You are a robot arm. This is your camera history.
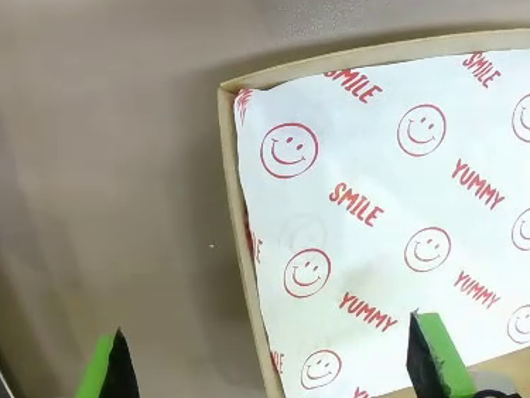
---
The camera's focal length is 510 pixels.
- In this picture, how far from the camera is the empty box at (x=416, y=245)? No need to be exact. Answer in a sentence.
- The scene depth at the empty box at (x=416, y=245) is 180 millimetres.
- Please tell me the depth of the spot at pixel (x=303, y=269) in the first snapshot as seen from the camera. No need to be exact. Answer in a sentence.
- The spot at pixel (x=303, y=269) in the first snapshot appears at a camera distance of 175 millimetres.
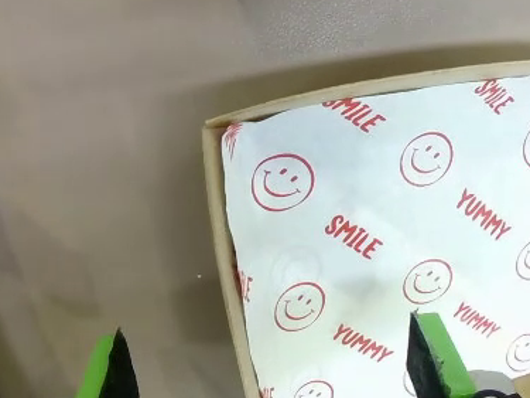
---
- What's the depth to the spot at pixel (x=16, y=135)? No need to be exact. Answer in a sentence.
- The photo places the spot at pixel (x=16, y=135) at a depth of 138 millimetres.
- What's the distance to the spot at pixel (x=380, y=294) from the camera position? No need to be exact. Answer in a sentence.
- The range from the camera to the spot at pixel (x=380, y=294) is 171 millimetres.
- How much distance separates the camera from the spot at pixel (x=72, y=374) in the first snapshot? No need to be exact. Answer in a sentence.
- The z-distance from the camera to the spot at pixel (x=72, y=374) in the first snapshot is 182 millimetres.
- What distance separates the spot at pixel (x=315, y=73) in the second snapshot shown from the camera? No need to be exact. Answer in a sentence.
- The spot at pixel (x=315, y=73) in the second snapshot shown sits 142 millimetres from the camera.
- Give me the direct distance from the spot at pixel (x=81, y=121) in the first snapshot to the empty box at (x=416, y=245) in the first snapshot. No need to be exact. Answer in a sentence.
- The distance of the spot at pixel (x=81, y=121) in the first snapshot from the empty box at (x=416, y=245) in the first snapshot is about 123 millimetres.
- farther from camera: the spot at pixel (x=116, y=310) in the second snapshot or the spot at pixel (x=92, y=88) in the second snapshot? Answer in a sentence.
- From the camera's viewpoint, the farther of the spot at pixel (x=116, y=310) in the second snapshot and the spot at pixel (x=92, y=88) in the second snapshot is the spot at pixel (x=116, y=310) in the second snapshot.
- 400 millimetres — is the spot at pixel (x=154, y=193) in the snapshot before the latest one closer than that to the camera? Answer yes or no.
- Yes.
